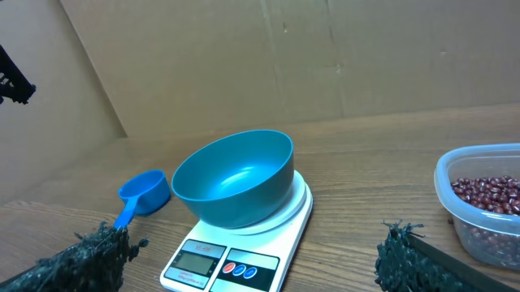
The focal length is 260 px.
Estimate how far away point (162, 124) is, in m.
0.893
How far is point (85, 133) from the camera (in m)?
0.938
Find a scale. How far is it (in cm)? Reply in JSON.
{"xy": [226, 259], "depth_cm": 31.2}
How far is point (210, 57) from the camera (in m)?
0.694
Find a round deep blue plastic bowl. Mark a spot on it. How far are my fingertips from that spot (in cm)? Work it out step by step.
Where the fingertips would meet: pixel (257, 241), depth: about 9.5 cm
Round deep blue plastic bowl: pixel (231, 179), depth: about 42.1 cm
Forward = object depth - fingertip depth = 42.1 - 9.5 = 32.6 cm
Right of the fingertips: about -4.1 cm
Down from the fingertips: about 2.1 cm
Straight-line distance = sqrt(forward^2 + right^2 + down^2) = sqrt(32.6^2 + (-4.1)^2 + 2.1^2) = 32.9 cm
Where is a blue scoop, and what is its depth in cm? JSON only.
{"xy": [145, 193], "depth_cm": 46.0}
